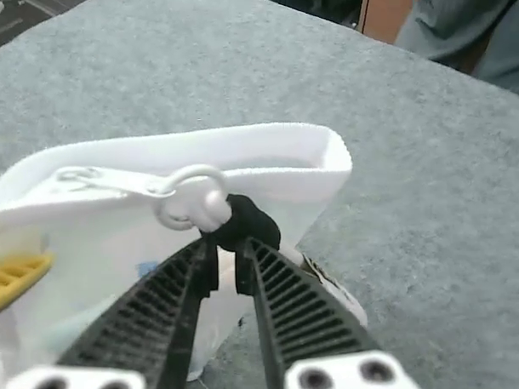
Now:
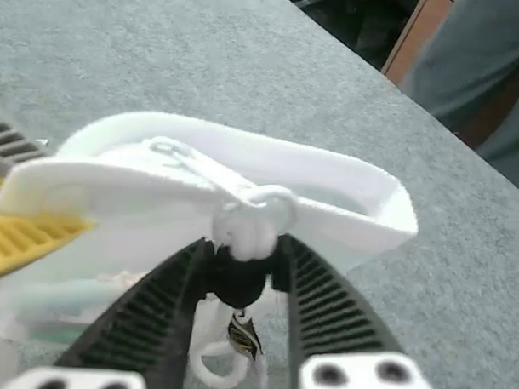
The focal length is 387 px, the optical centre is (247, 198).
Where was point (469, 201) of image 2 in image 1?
[467, 123]
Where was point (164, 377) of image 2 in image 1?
on the gripper
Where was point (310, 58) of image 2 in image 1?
[271, 35]
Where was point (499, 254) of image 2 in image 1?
[511, 167]
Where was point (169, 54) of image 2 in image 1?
[137, 78]
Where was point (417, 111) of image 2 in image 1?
[392, 51]
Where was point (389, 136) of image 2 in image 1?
[369, 85]
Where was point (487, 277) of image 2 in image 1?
[504, 193]
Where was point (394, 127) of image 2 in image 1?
[372, 74]
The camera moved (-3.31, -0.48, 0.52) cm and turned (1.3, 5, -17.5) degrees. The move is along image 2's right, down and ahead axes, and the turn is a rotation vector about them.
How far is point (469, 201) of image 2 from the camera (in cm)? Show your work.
Match in image 1: (467, 123)
Lens distortion: small
Corrected for the turn = (467, 123) rotated by (-1.3, -5, 17.5) degrees = (435, 196)
Disparity in x = 435 - 469 = -34 px
Pixels from centre = 435 - 247 = 188 px
Depth = (focal length * move right - pixels from centre * move ahead) / disparity = (387 * (-3.31) - 188 * 0.52) / (-34) = (-1280.97 - 97.76) / (-34) = -1378.73 / (-34) = 40.6 cm
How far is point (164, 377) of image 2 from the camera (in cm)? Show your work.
Match in image 1: it moves with the camera, so can't triangulate
Depth ≈ 8.1 cm
